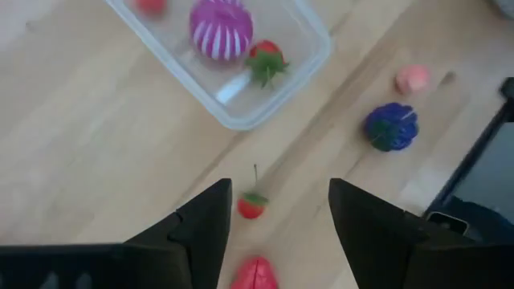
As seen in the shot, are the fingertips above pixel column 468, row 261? yep
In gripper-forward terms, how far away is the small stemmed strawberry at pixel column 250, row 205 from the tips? 11.1 centimetres
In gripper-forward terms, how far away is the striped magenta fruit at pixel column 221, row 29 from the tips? 13.5 centimetres
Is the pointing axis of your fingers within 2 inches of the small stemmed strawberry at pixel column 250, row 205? nope
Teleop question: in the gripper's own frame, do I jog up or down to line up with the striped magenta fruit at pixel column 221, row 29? up
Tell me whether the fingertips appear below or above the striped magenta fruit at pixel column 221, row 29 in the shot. below
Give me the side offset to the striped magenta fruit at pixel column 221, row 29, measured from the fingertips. left: 4.2 centimetres
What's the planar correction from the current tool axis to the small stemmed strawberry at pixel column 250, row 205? left: 1.8 centimetres, down: 7.8 centimetres
